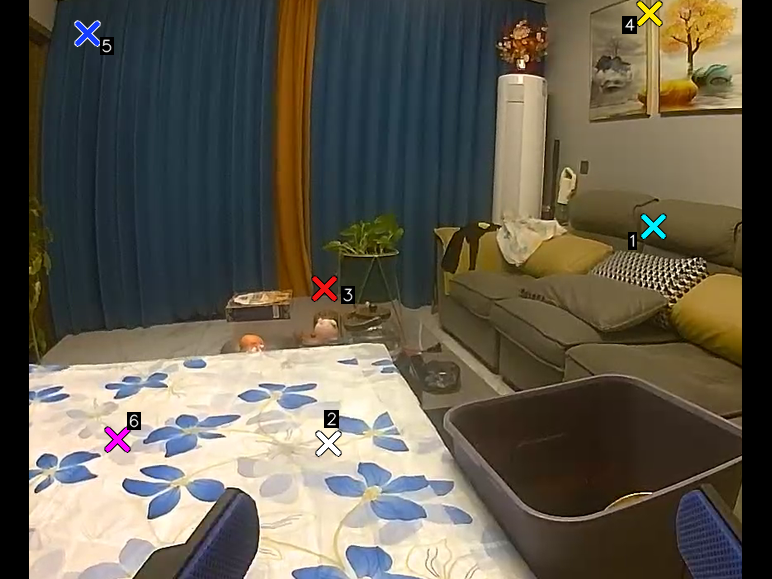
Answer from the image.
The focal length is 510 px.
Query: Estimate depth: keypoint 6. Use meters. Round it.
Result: 0.5
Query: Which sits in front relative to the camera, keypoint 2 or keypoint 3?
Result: keypoint 2
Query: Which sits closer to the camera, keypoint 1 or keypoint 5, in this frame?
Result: keypoint 1
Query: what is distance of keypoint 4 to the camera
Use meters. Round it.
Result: 2.4
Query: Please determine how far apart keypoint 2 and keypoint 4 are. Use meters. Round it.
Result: 3.0
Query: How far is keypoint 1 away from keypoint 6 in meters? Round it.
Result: 2.4
